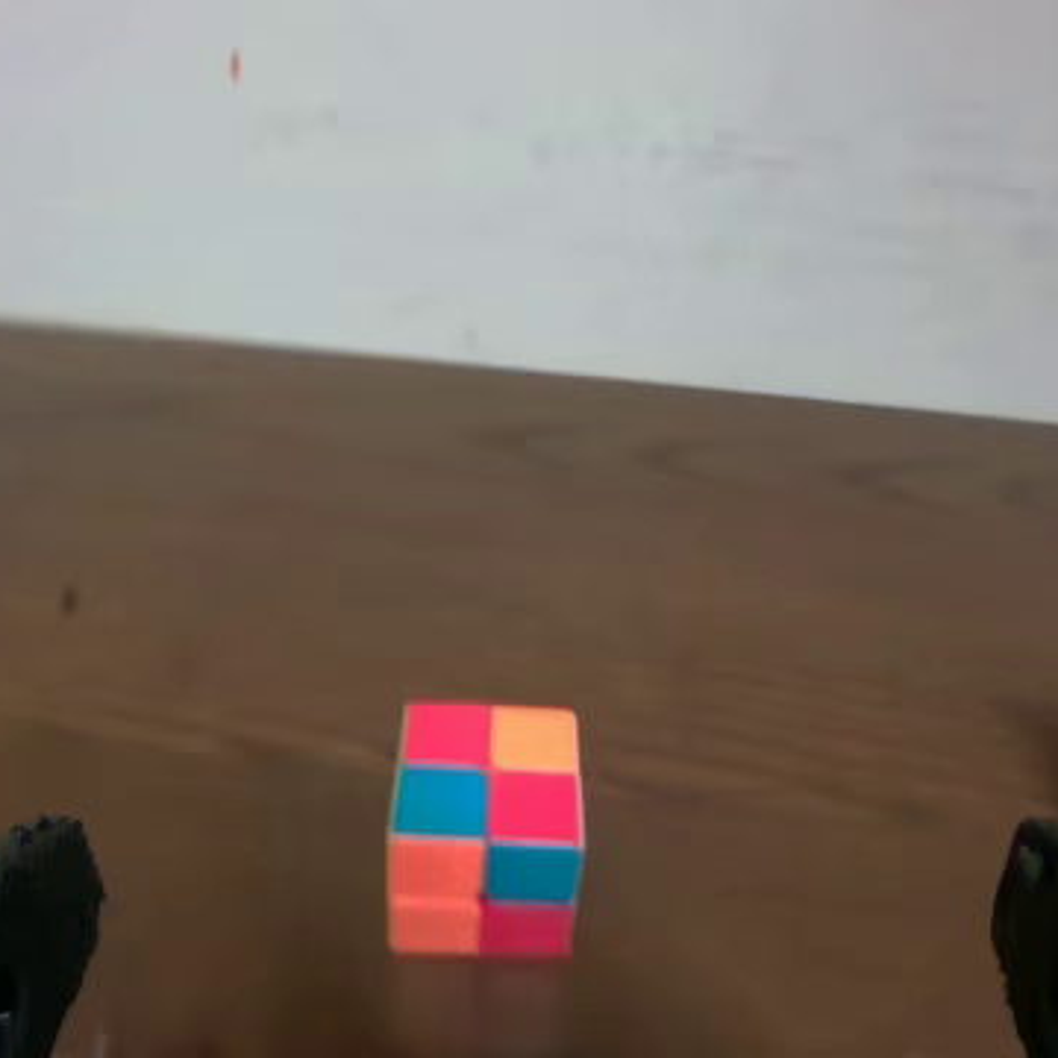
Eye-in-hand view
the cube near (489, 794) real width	4.9 centimeters
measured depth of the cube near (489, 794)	25.1 centimeters
